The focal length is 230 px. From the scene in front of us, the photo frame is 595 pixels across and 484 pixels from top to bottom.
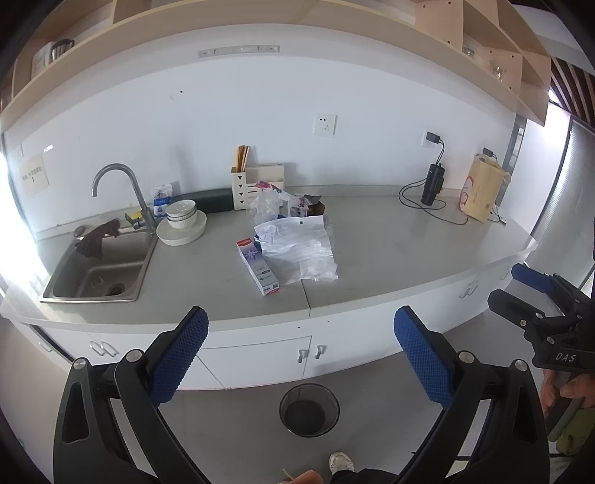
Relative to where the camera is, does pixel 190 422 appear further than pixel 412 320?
Yes

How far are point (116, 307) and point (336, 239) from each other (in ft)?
2.481

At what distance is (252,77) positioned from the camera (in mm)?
655

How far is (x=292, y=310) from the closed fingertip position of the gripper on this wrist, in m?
0.443

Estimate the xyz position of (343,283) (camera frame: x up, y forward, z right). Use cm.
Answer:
(-10.6, 63.3, 12.2)

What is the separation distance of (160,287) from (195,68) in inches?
29.92

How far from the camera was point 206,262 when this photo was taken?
0.667 meters

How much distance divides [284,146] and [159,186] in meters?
0.561

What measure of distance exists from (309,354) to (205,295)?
48.5 cm

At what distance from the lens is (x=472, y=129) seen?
93.7 centimetres

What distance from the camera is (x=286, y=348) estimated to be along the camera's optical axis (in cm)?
74.2

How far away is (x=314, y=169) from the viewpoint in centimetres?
95.9

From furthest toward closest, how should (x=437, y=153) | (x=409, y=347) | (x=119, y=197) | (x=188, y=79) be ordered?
(x=437, y=153), (x=119, y=197), (x=188, y=79), (x=409, y=347)

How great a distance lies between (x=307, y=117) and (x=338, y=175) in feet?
1.030

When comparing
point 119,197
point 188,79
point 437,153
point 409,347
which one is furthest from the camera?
point 437,153

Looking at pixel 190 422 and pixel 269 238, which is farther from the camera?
pixel 190 422

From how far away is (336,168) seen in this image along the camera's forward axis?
3.209 feet

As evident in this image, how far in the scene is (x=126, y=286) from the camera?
2.568 ft

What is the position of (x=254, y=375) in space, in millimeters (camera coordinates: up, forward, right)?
(-573, 880, -203)

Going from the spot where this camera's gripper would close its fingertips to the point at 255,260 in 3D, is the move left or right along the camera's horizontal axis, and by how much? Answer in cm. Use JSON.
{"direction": "left", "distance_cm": 12.5}

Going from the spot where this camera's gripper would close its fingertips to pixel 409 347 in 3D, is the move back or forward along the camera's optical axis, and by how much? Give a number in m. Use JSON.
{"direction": "back", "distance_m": 0.042}

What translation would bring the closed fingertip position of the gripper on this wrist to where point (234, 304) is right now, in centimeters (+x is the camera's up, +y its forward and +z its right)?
(-11.6, 42.6, -16.7)

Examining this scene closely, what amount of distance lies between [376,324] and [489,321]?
1.391 metres

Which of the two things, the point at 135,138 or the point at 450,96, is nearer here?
the point at 135,138

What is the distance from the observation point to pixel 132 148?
686 millimetres

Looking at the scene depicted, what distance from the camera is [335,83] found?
2.377 feet

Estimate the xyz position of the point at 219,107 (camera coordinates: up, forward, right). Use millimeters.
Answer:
(512, 699, -301)
